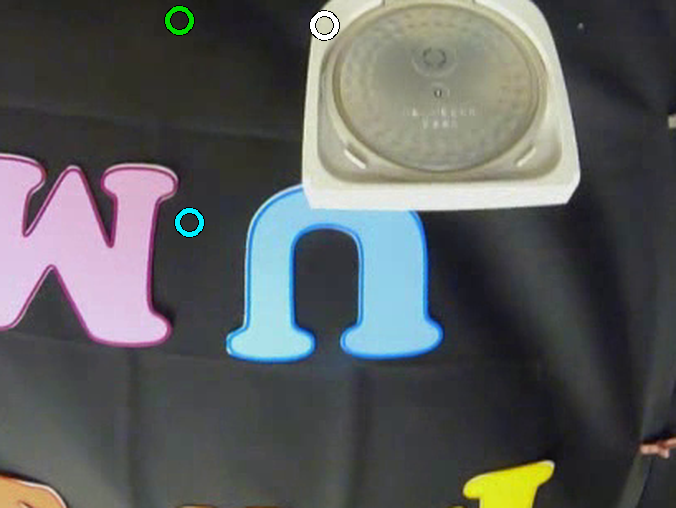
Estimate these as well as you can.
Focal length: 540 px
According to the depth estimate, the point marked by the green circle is 74.3 centimetres from the camera.
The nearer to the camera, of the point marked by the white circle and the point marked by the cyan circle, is the point marked by the white circle.
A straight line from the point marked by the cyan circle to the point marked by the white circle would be 42.5 centimetres long.
